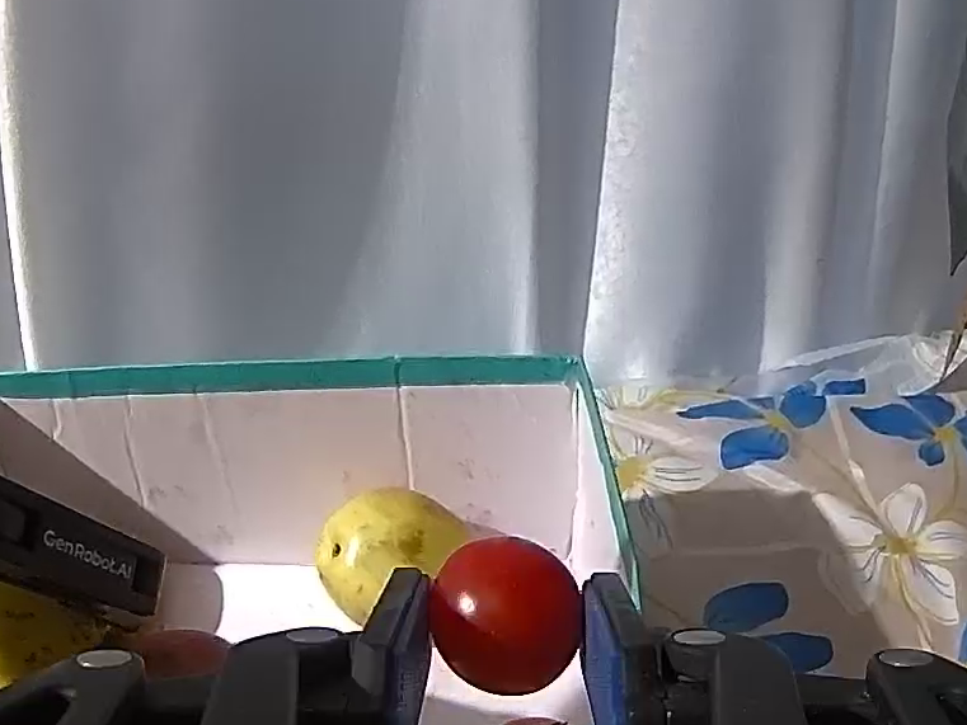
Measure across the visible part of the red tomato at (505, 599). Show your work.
True span ~ 2.3 cm
Endpoints: (505, 537), (505, 695)
Span in pixels = 695 - 537 = 158 px
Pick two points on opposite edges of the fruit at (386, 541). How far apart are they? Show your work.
True span ~ 5.8 cm
Endpoints: (325, 584), (438, 505)
Span in pixels = sqrt((438 - 325)**2 + (584 - 505)**2) = 138 px
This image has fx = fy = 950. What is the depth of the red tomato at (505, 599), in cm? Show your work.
Depth = focal length * true span / span in pixels = 950 * 2.3 / 158 = 13.8 cm
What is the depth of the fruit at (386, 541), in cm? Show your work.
Depth = focal length * true span / span in pixels = 950 * 5.8 / 138 = 39.9 cm
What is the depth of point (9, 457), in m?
0.413
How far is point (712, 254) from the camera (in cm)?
55.9
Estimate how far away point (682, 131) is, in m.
0.522
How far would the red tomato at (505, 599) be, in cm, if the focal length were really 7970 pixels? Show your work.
Depth = focal length * true span / span in pixels = 7970 * 2.3 / 158 = 116.0 cm
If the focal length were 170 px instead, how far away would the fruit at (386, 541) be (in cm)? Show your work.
Depth = focal length * true span / span in pixels = 170 * 5.8 / 138 = 7.1 cm
